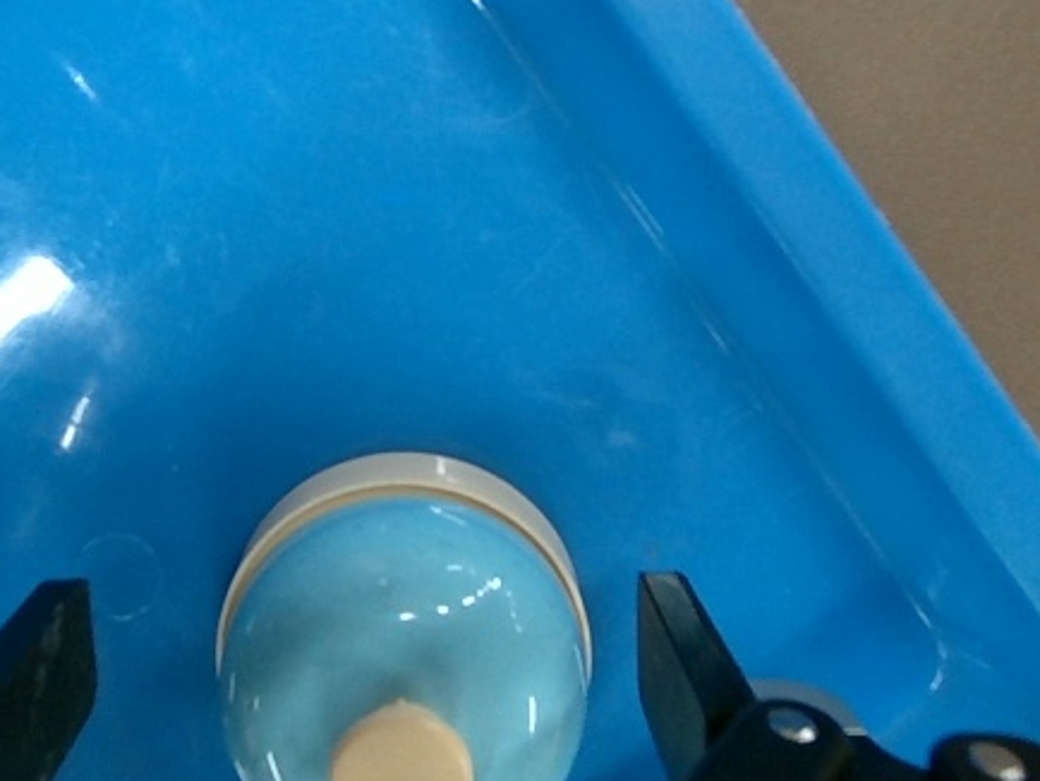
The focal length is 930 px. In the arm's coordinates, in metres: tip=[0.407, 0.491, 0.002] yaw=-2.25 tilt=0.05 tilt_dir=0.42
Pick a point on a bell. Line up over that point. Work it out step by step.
Bell: pixel (401, 633)
Where the gripper would land: (363, 592)
Gap right in the picture ≈ 0.008 m
Gap up in the picture ≈ 0.009 m (measured parallel to the ground, though from here the point appears below the landing spot)
Picture right, in the arm's axes = (cos(yaw), sin(yaw)) = (cos(-2.25), sin(-2.25)) = (-0.628, -0.778)
Picture up, in the arm's axes = (-sin(yaw), cos(yaw)) = (0.778, -0.628)
Move = gap right * picture right + gap up * picture up = 0.008 * (-0.628, -0.778) + 0.009 * (0.778, -0.628) = (0.002, -0.012) m
New position = tip + move = (0.407, 0.491) + (0.002, -0.012) = (0.409, 0.479) m
Distance to move = sqrt(0.002^2 + (-0.012)^2) = 0.012 m
Lined up before the move (within 0.02 m)? 0.012 < 0.02, so yes
